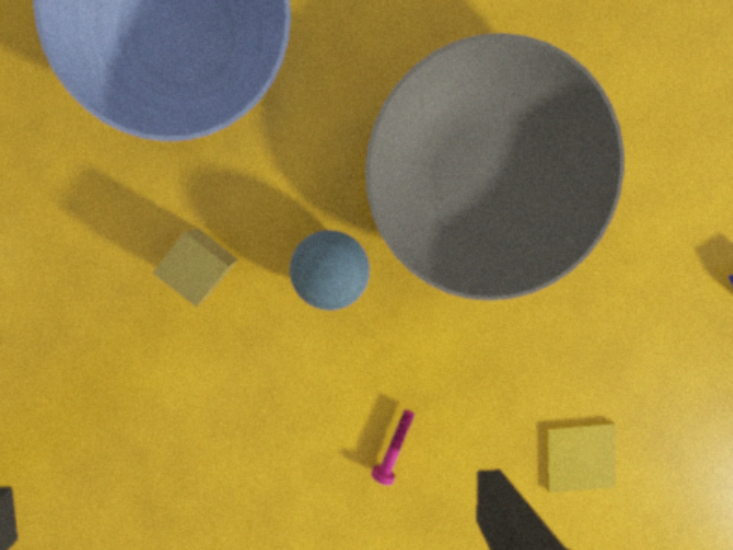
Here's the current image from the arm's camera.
**Sighting down the gripper, is the block at (194, 265) within 5 centimetres of that line?
(A) No (B) Yes**
(A)

**How far to the left or right of where the gripper is pointing is the bowl at (494, 166)?
(A) 14 centimetres right (B) 14 centimetres left**
(A)

**If the gripper moves 50 centimetres in the direction it points, is it still short of the bolt at (393, 451), or not?
(A) No (B) Yes**
(A)

**In the wrist cam, what up/down offset separates the end effector's pointing axis from the bowl at (164, 59)?
(A) 16 centimetres down (B) 16 centimetres up**
(B)

**My fingers need to get to the ball at (328, 270). Left or right, up or down, forward or back, by how much each? No need to be exact.**
1 centimetre right / 1 centimetre up / 27 centimetres forward.

**Is the fingertip distance to the tile at (580, 457) shorter than 80 centimetres?
(A) Yes (B) No**
(A)

